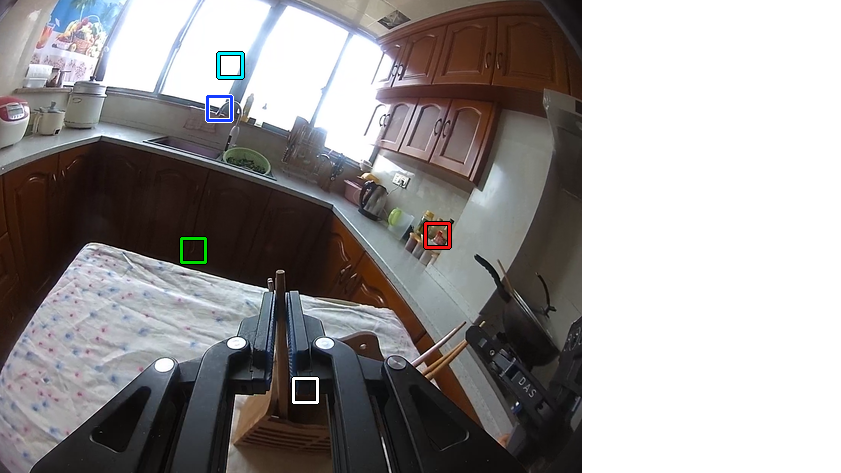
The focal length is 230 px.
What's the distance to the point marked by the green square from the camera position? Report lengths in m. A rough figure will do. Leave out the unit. 1.3
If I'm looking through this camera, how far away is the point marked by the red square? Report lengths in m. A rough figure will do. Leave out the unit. 1.1
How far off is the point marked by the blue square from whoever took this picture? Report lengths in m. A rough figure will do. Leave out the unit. 1.6
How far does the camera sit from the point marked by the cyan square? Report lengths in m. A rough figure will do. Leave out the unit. 1.5
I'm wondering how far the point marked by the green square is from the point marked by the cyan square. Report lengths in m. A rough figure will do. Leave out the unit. 1.5
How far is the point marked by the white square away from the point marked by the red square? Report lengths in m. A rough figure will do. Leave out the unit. 1.3
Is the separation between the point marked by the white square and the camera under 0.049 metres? nope
